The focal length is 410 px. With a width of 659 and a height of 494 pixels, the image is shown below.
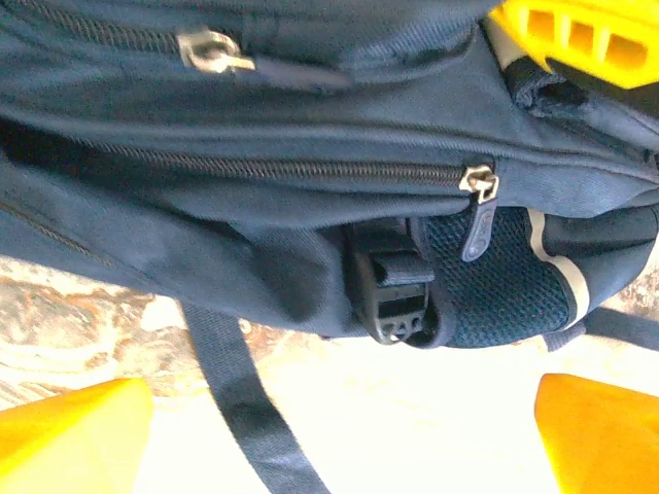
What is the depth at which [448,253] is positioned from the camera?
166mm

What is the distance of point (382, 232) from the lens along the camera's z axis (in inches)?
5.91

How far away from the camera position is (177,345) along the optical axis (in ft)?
0.613

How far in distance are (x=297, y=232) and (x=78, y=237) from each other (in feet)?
0.211

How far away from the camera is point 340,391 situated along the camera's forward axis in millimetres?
217

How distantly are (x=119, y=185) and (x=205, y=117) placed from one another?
33 millimetres

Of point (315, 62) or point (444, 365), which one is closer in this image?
point (315, 62)

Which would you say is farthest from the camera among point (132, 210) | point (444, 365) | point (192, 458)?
point (444, 365)

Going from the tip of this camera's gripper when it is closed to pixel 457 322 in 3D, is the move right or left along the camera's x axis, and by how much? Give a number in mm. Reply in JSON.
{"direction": "right", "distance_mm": 48}

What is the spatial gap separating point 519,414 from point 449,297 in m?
0.158

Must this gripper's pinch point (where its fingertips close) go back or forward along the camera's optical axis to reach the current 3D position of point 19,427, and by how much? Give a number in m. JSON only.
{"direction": "back", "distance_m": 0.022}

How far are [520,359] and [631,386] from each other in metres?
0.124

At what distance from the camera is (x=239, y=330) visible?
19.9 cm

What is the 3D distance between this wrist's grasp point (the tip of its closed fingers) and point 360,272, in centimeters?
5.2

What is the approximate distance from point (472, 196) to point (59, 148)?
13.4 centimetres

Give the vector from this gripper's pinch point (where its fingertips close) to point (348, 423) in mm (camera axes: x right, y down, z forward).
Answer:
(6, 60, 124)

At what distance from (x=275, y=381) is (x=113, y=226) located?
119 millimetres

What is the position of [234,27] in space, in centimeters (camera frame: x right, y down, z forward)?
(-2.4, -5.4, 9.7)

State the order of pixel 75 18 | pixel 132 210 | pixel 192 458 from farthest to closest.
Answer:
pixel 192 458 > pixel 132 210 > pixel 75 18

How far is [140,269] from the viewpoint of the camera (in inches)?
4.81

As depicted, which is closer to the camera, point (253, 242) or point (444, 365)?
point (253, 242)

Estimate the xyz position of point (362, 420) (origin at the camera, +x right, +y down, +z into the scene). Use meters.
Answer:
(0.016, 0.095, 0.220)

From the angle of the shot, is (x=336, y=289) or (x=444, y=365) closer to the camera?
(x=336, y=289)

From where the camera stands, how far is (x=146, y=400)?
3.66 inches

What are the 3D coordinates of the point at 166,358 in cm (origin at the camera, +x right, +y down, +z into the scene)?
(-7.7, 5.1, 18.4)

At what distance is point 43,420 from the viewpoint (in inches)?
2.79

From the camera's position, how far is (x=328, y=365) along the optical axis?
0.709ft
